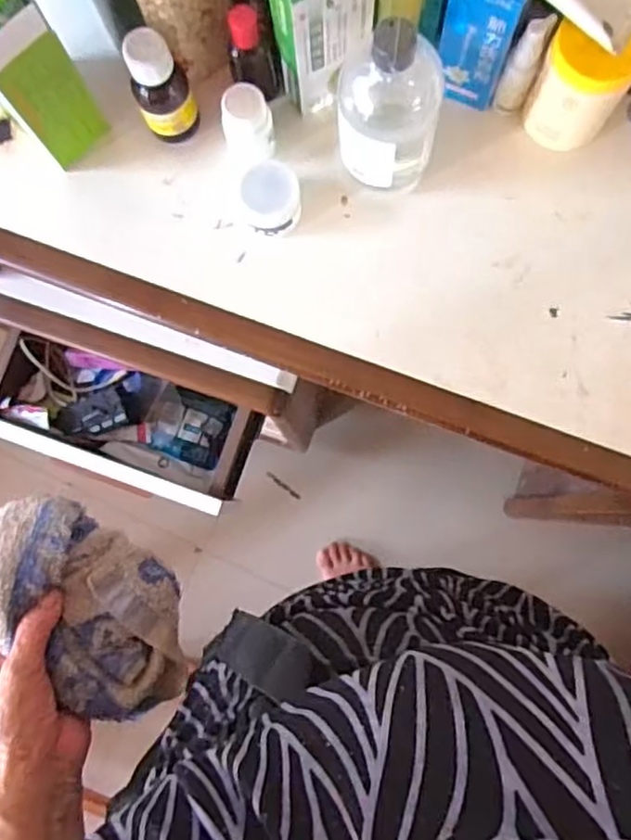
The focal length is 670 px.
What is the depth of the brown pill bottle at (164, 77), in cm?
55.4
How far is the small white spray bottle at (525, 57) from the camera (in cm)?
55.0
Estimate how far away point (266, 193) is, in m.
0.56
